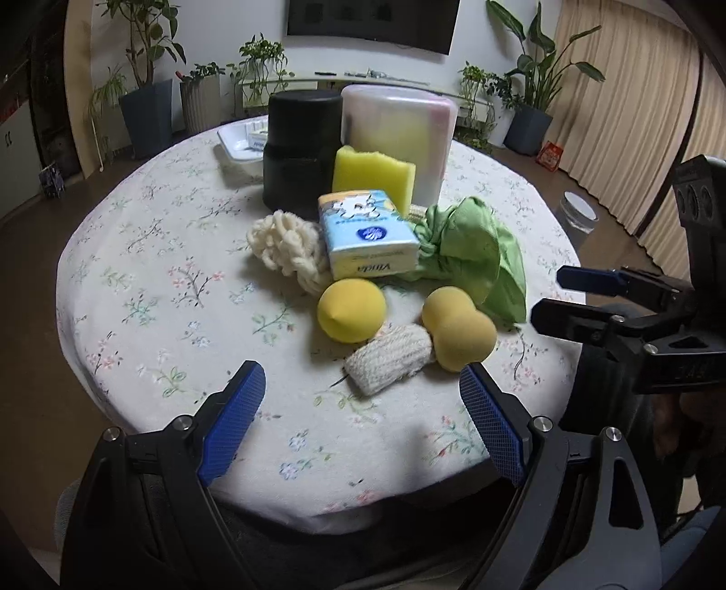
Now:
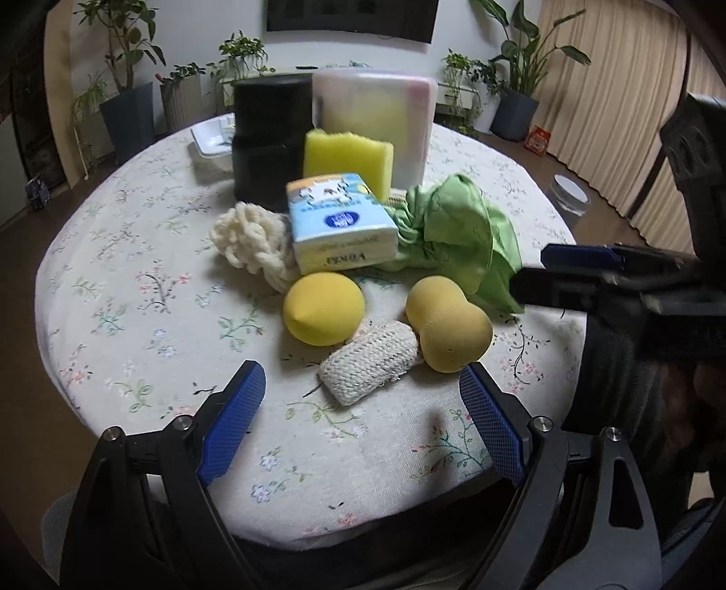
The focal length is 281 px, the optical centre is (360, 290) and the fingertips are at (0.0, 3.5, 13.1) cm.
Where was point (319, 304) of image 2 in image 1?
[350, 306]
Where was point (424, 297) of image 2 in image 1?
[439, 304]
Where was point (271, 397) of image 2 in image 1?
[300, 386]
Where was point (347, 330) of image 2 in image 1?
[371, 330]
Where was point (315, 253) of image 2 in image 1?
[348, 262]
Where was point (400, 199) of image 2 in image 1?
[419, 215]
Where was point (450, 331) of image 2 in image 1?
[460, 335]
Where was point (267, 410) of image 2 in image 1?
[296, 398]
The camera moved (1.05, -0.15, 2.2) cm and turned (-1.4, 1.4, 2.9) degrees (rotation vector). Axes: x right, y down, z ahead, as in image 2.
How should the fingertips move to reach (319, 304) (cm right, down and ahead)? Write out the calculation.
Match in image 1: (350, 306)
Lens distortion: small
Without the rotation = (350, 306) rotated by (1.4, -1.4, -2.9) degrees = (344, 300)
Parallax in x = 344 - 319 = 25 px
Pixels from centre = 344 - 360 = -16 px
Depth = (focal length · move right - pixels from centre · move ahead) / parallax = (281 · 1.05 - (-16) · 2.2) / 25 = (295.05 - (-35.2)) / 25 = 330.25 / 25 = 13.2 cm
Right of the camera = (x - centre x) · depth / focal length = (319 - 360) · 13.2 / 281 = -1.9 cm
Down from the camera = (y - centre y) · depth / focal length = (304 - 290) · 13.2 / 281 = 0.7 cm
From the fingertips = (right, down, depth) - fingertips = (-1.9, 0.7, 13.2) - (0.0, 3.5, 13.1) = (-1.9, -2.8, 0.1) cm
If I closed now, would that point be between the fingertips? no
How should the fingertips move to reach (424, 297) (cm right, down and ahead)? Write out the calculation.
Match in image 1: (439, 304)
Lens distortion: small
Without the rotation = (439, 304) rotated by (1.4, -1.4, -2.9) degrees = (432, 293)
Parallax in x = 432 - 424 = 8 px, too small to triangulate
Depth ≈ 14.8 cm
Right of the camera = (x - centre x) · depth / focal length = (424 - 360) · 14.8 / 281 = 3.4 cm
Down from the camera = (y - centre y) · depth / focal length = (297 - 290) · 14.8 / 281 = 0.4 cm
From the fingertips = (right, down, depth) - fingertips = (3.4, 0.4, 14.8) - (0.0, 3.5, 13.1) = (3.4, -3.1, 1.7) cm
If I closed now, would that point be between the fingertips? no
